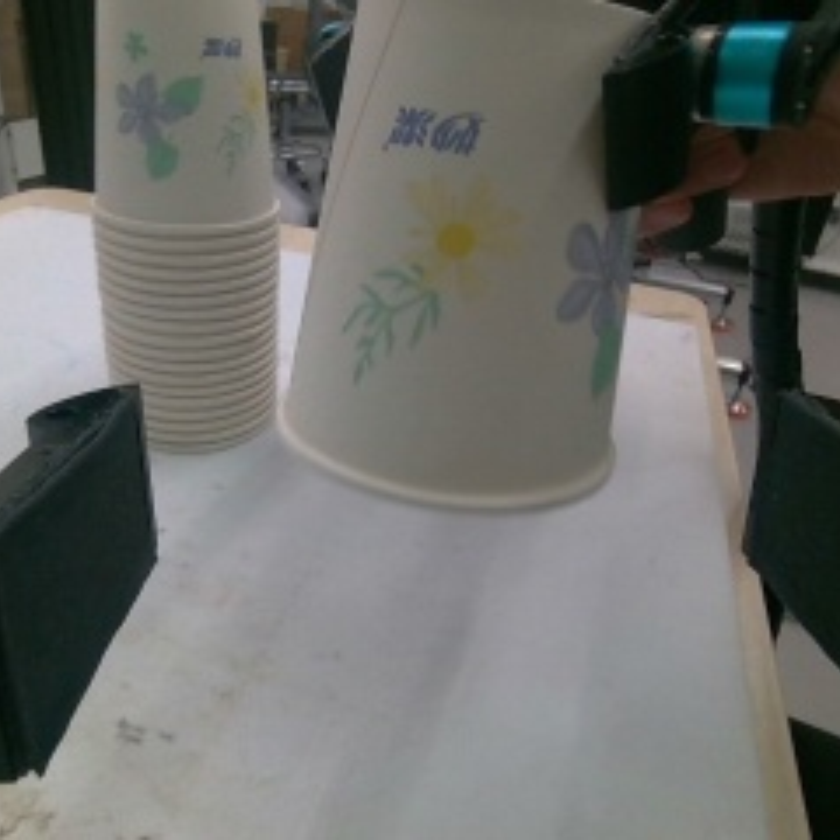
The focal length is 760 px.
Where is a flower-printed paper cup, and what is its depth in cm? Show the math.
Position in the image: (460, 330)
Endpoints: (320, 233), (630, 264)
Apparent size = sqrt((630 - 320)**2 + (264 - 233)**2) = 312 px
Physical size ~ 5.4 cm
Depth = focal length * physical size / apparent size = 760 * 5.4 / 312 = 13.2 cm
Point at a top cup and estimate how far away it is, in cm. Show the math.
Position in the image: (183, 152)
Endpoints: (96, 111), (264, 111)
Apparent size = 264 - 96 = 168 px
Physical size ~ 5.8 cm
Depth = focal length * physical size / apparent size = 760 * 5.8 / 168 = 26.2 cm
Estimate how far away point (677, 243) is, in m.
0.234
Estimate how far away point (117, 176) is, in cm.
26.8
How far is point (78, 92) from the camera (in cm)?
130.4
